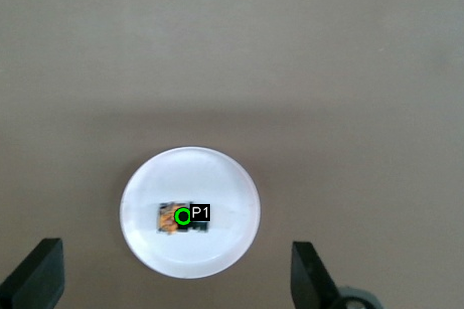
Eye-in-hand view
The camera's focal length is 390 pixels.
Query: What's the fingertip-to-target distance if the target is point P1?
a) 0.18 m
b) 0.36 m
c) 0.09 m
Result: b)
